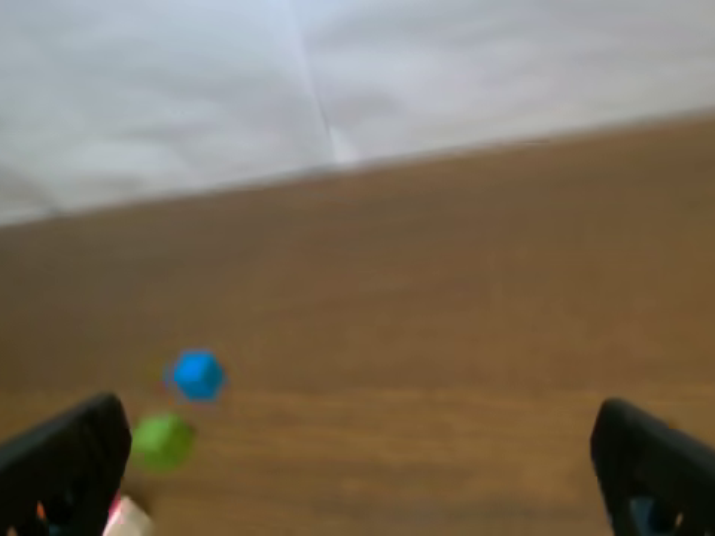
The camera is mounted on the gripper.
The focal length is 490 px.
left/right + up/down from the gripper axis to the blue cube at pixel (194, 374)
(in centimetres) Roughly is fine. 13 left, 17 down
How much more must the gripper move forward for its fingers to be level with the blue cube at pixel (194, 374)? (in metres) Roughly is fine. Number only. 0.22
